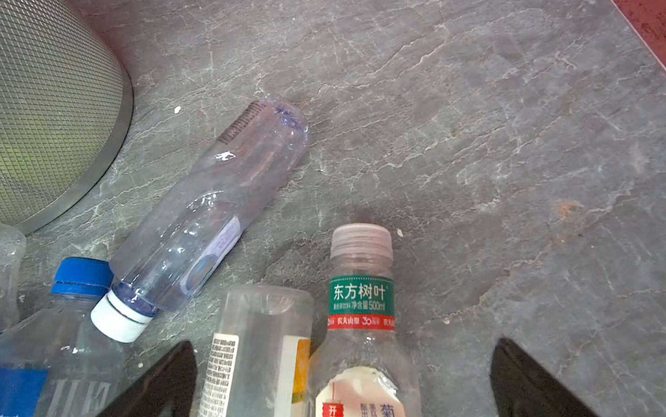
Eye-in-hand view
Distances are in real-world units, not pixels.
The Euclidean distance from the point at (318, 291) to the point at (278, 9) measures 28.1 cm.
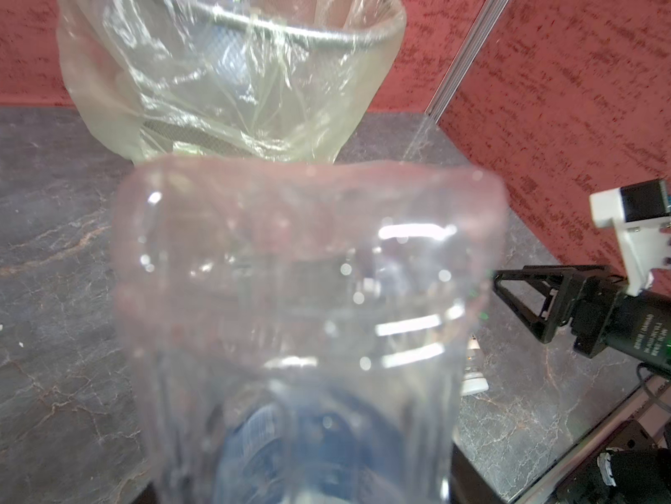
The Euclidean distance from the point at (146, 107) to the point at (313, 59) measures 10.1 cm.
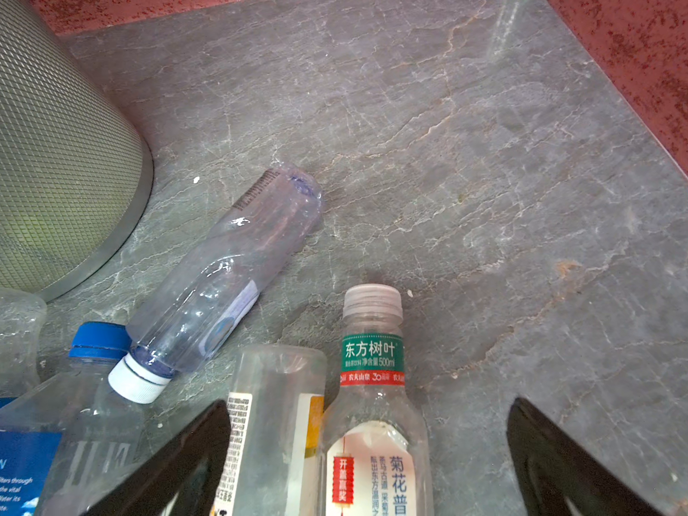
The Euclidean distance from the point at (466, 90) to the point at (142, 117) measures 36.3 cm.
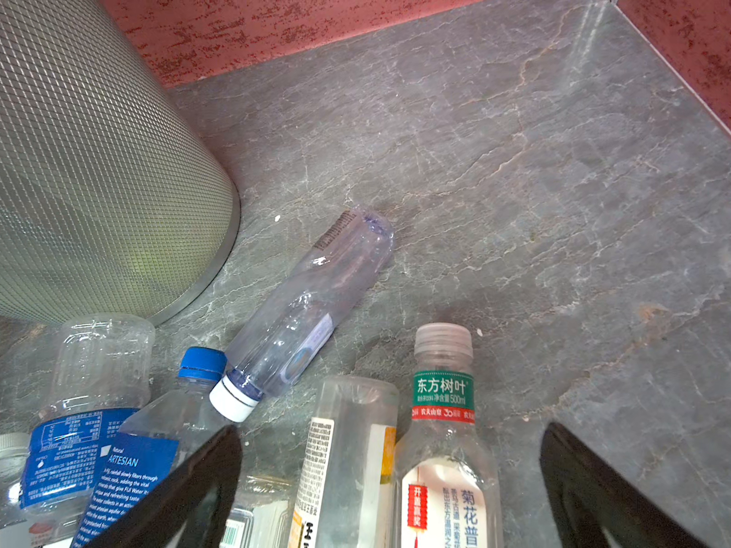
The Euclidean distance from the point at (311, 397) to the point at (548, 313) measures 20.4 cm.
